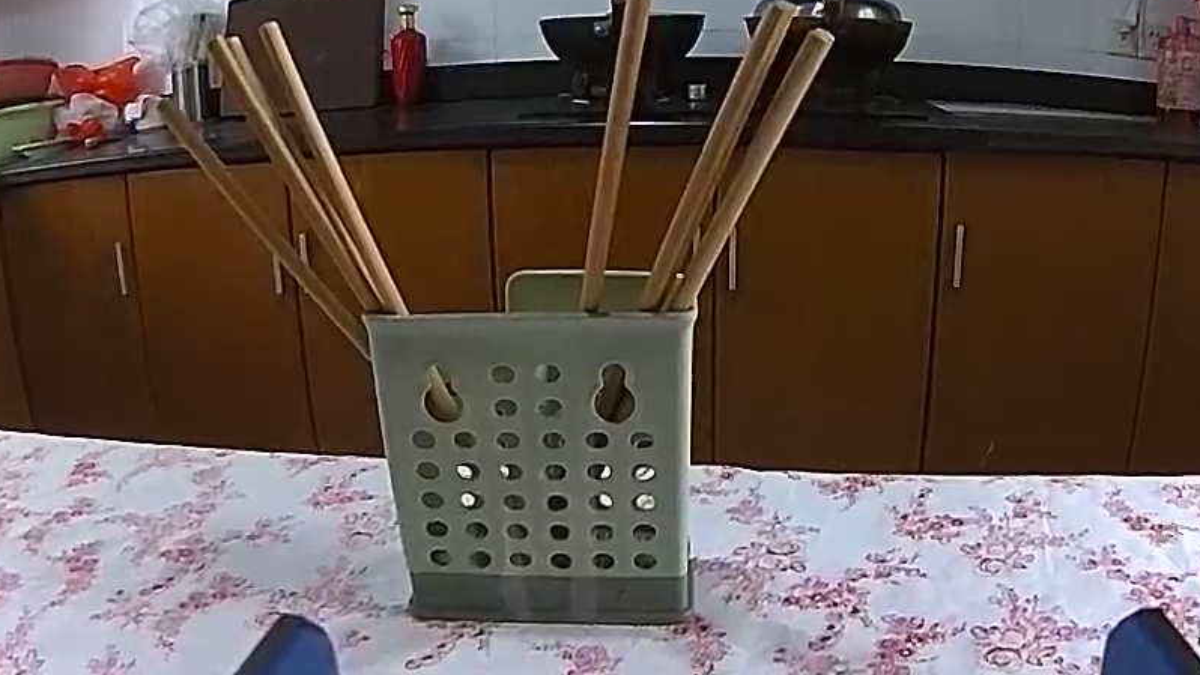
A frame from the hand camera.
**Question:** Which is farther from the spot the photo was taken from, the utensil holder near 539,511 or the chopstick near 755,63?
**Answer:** utensil holder

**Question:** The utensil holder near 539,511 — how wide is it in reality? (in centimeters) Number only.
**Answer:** 12.3

